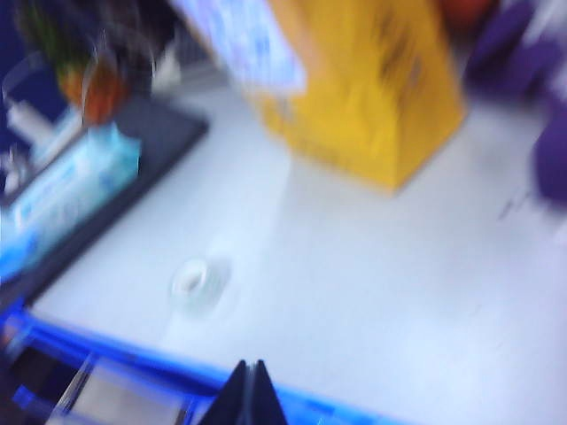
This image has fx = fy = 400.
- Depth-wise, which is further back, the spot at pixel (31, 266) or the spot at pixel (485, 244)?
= spot at pixel (31, 266)
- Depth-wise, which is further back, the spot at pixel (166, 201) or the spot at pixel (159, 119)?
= spot at pixel (159, 119)
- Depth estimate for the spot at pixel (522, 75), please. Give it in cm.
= 27.1
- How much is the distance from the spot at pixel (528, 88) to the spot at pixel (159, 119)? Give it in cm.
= 48.3
